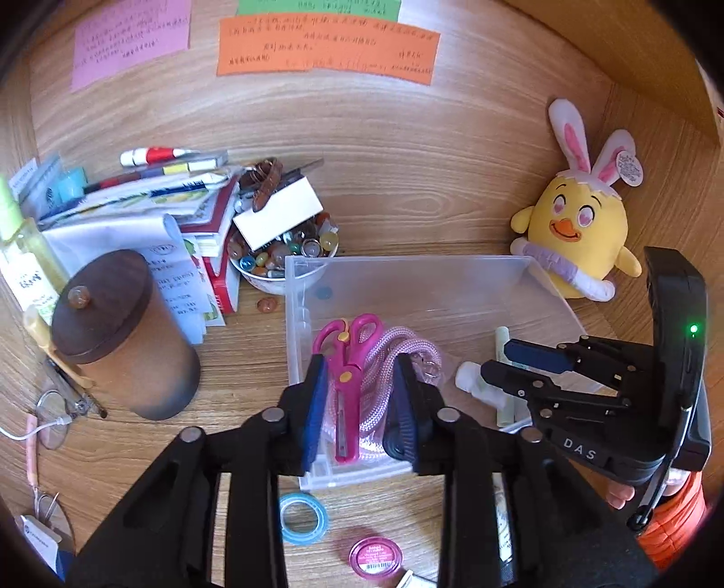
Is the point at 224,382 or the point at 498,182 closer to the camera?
the point at 224,382

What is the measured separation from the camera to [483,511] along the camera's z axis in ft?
0.135

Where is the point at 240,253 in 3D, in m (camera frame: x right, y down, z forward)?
(-0.110, -0.036, 0.234)

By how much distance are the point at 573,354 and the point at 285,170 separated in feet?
1.026

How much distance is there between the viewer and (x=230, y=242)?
0.235m

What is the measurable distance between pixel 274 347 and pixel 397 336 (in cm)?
11.1

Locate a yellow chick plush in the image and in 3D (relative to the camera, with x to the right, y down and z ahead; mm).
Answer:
(575, 226), at (268, -83, 267)

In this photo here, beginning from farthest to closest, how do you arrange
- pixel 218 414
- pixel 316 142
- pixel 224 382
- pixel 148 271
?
pixel 316 142
pixel 224 382
pixel 218 414
pixel 148 271

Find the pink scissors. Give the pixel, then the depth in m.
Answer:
(346, 362), 0.193 m

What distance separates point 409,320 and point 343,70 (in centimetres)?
25.9

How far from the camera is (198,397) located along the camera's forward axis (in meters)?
0.196

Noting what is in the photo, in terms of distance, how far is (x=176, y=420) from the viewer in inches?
6.94

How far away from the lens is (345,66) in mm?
197

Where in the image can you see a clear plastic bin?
(407, 272)

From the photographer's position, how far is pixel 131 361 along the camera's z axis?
0.121 meters

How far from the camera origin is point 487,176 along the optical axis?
0.323 m

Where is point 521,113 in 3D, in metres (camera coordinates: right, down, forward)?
(0.202, -0.228, 0.255)

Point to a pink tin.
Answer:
(376,557)

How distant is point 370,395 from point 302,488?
7.9 cm

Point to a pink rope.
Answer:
(390, 355)

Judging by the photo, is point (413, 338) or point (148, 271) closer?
point (148, 271)

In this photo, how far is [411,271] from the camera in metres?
0.242

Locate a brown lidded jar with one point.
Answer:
(122, 335)
